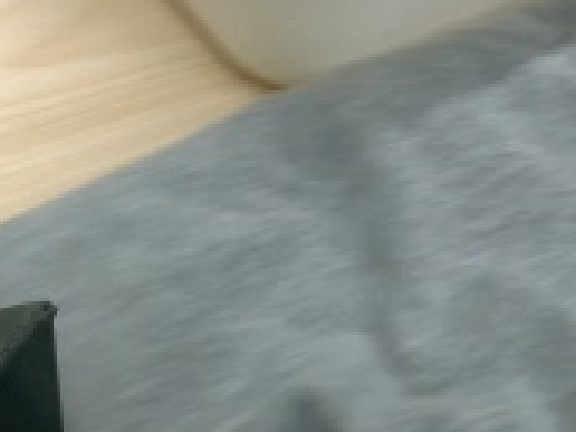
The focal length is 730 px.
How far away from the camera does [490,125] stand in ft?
0.641

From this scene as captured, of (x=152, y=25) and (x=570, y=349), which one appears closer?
(x=570, y=349)

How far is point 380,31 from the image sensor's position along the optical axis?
0.198 metres

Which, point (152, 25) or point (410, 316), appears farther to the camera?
point (152, 25)

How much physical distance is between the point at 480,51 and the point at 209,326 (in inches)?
4.29

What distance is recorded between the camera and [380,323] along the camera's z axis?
166 mm

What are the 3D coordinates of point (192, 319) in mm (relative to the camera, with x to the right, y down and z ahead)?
(-22, 24, 168)

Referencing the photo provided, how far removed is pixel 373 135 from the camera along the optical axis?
0.620ft

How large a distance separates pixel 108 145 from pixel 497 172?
10.2 centimetres

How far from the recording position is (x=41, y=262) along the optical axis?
0.173 metres

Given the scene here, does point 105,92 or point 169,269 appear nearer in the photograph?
point 169,269

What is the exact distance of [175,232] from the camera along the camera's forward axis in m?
0.181

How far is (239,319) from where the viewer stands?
0.551 ft

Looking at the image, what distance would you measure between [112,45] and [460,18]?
101 mm

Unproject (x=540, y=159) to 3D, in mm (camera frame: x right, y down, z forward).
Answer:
(66, -14, 194)

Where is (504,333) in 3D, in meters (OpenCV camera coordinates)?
(0.049, 0.027, 0.166)

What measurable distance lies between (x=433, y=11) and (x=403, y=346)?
3.72 inches

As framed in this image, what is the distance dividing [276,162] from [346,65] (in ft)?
0.117

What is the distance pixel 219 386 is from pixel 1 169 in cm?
8.3

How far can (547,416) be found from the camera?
0.154 m

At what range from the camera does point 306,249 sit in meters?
0.179
